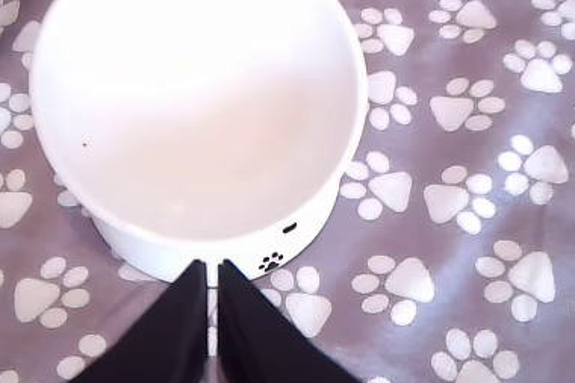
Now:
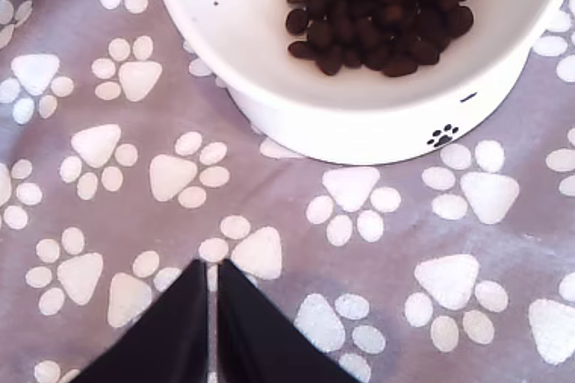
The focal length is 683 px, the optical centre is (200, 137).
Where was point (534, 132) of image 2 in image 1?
[342, 260]
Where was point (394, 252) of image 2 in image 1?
hidden
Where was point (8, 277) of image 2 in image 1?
out of view
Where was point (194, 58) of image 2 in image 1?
[63, 190]
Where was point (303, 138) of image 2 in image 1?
[156, 263]
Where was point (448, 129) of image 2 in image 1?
[275, 256]
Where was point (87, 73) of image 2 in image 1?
out of view
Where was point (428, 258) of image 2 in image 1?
hidden
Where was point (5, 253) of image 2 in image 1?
out of view
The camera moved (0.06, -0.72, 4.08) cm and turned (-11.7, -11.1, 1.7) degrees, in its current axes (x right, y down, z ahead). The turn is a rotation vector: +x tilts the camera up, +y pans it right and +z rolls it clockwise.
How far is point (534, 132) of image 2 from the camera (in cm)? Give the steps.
In image 1: (342, 260)
Lens distortion: small
Corrected for the turn = (342, 260) rotated by (11.7, 11.1, -1.7) degrees = (486, 116)
Parallax in x = 486 - 534 = -48 px
Pixels from centre = 486 - 200 = 286 px
Depth = (focal length * move right - pixels from centre * move ahead) / parallax = (683 * 0.06 - 286 * 4.08) / (-48) = (40.98 - 1166.88) / (-48) = -1125.9 / (-48) = 23.5 cm
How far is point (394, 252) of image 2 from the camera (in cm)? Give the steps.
In image 1: hidden, so can't triangulate
Depth by eye ~ 24.4 cm
